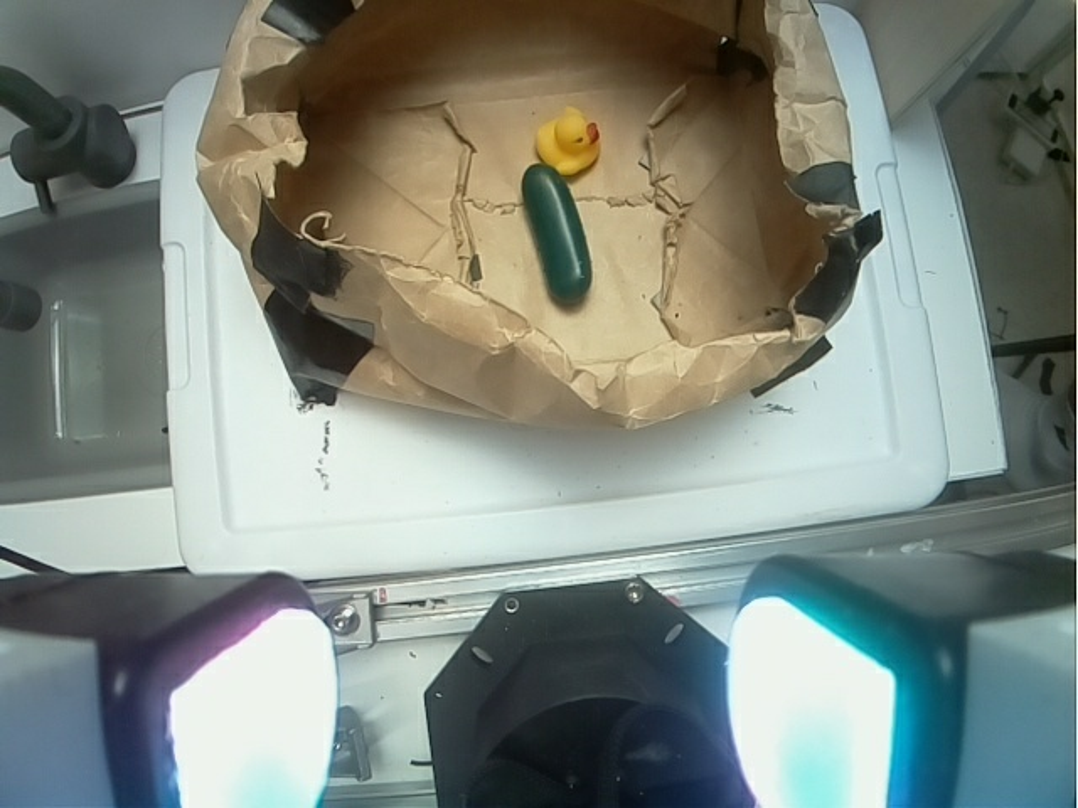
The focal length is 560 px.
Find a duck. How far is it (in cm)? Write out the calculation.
Position in the image: (566, 142)
Endpoints: (549, 121), (591, 164)
Span in pixels = sqrt((591 - 549)^2 + (164 - 121)^2) = 60 px
True span ≈ 3.3 cm
Depth = focal length * true span / span in pixels = 560 * 3.3 / 60 = 30.8 cm
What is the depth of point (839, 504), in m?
0.29
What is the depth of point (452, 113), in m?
0.30
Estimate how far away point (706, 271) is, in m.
0.29
